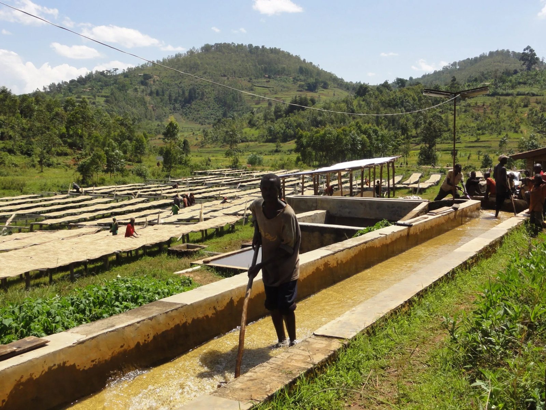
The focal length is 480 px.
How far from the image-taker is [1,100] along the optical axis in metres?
55.1

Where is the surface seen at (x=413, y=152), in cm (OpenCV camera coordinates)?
(1650, -618, 5591)

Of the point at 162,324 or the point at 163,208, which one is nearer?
the point at 162,324

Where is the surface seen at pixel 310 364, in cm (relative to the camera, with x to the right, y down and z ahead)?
(25, 106, 317)

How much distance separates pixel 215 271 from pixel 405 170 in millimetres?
33824

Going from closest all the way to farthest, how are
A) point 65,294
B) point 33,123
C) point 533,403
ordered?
point 533,403 → point 65,294 → point 33,123

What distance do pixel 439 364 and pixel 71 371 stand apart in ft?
8.69

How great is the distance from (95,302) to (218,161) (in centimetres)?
5172

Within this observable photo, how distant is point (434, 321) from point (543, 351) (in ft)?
3.45

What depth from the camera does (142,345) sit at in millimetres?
4035

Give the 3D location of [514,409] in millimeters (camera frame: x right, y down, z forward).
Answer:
(1280, 1083, 2533)

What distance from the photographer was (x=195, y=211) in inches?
822

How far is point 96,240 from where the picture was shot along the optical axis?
14.8 metres

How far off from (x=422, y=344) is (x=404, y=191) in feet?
82.3

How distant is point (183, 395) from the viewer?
11.9 feet

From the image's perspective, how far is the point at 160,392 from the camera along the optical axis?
367 cm

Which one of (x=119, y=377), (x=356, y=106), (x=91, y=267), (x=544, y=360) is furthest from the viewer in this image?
(x=356, y=106)

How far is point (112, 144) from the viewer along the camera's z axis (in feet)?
151

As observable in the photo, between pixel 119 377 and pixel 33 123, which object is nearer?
pixel 119 377

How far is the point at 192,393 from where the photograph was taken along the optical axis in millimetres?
3650

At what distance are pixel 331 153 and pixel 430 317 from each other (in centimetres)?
4770

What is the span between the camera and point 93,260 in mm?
14227

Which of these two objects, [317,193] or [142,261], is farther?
[317,193]
